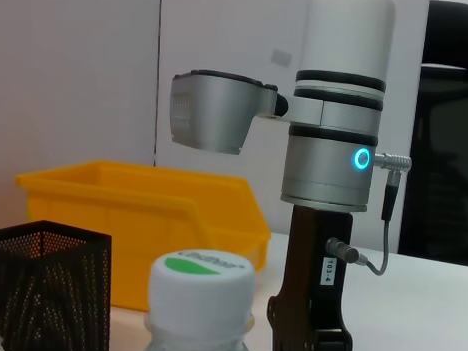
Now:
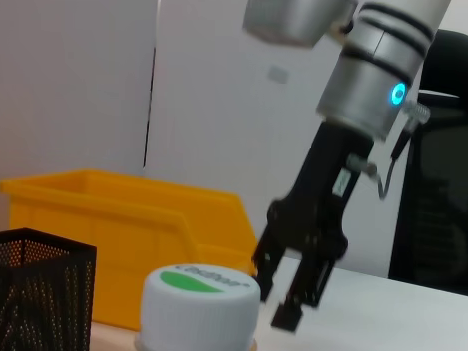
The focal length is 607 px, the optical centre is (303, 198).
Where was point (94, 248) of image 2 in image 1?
[109, 237]
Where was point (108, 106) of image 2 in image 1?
[116, 97]
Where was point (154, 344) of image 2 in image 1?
[161, 323]
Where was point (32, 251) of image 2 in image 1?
[50, 242]
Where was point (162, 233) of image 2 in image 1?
[173, 220]
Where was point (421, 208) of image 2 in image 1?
[432, 182]
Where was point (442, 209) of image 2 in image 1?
[453, 182]
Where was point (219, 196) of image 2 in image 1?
[227, 181]
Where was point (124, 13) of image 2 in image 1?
[126, 4]
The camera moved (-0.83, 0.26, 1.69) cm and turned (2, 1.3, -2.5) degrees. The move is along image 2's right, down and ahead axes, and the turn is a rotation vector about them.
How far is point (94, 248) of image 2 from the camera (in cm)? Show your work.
Same point in image 1: (109, 237)
Lens distortion: small
With the camera's turn undone = (109, 237) rotated by (-2, -1.3, 2.5) degrees = (91, 250)
Parallax in x = 91 - 94 = -3 px, too small to triangulate
Estimated depth ≈ 42.0 cm
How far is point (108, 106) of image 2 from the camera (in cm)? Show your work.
Same point in image 1: (116, 97)
Lens distortion: small
With the camera's turn undone = (116, 97) rotated by (-2, -1.3, 2.5) degrees = (106, 110)
Parallax in y = 110 - 106 = 4 px, too small to triangulate
Estimated depth ≈ 81.4 cm
